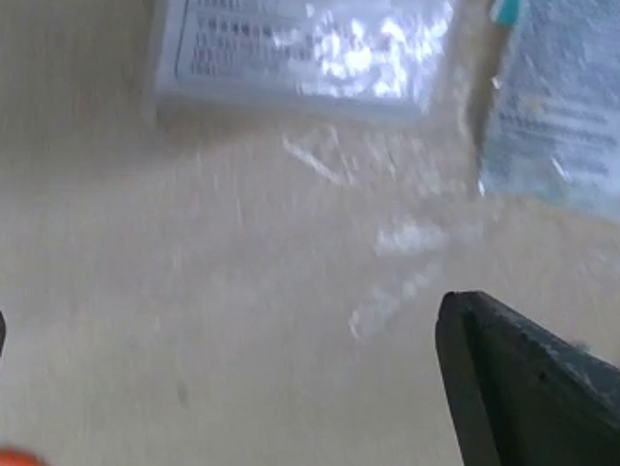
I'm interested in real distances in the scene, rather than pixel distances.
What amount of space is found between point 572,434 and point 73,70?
13.2 cm

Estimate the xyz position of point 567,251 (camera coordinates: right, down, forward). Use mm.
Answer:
(80, 5, 241)

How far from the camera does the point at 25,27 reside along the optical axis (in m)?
0.17

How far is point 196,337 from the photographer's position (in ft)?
0.69

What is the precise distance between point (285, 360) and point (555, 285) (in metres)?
0.09

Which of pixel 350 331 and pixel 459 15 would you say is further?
pixel 350 331

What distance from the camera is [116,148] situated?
0.18 meters

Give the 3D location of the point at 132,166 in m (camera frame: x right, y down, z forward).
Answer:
(-0.044, -0.017, 0.188)

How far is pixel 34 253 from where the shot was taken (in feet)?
0.62

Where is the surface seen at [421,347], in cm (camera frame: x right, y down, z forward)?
(3.4, 3.5, 23.8)

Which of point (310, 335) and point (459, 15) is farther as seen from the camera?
point (310, 335)

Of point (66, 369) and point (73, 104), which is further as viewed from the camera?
point (66, 369)

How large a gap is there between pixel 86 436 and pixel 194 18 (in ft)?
0.39

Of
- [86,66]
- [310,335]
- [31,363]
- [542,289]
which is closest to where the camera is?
[86,66]

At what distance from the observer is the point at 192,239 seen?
200mm

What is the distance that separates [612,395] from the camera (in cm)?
9.8

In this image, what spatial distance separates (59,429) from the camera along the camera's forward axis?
209 mm

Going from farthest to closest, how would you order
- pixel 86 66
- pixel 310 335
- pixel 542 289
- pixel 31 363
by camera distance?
pixel 542 289 > pixel 310 335 > pixel 31 363 > pixel 86 66

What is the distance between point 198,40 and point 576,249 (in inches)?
5.55

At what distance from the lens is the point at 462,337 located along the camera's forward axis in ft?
0.48

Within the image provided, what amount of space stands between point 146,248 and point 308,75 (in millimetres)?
62

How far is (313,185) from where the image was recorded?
0.20m
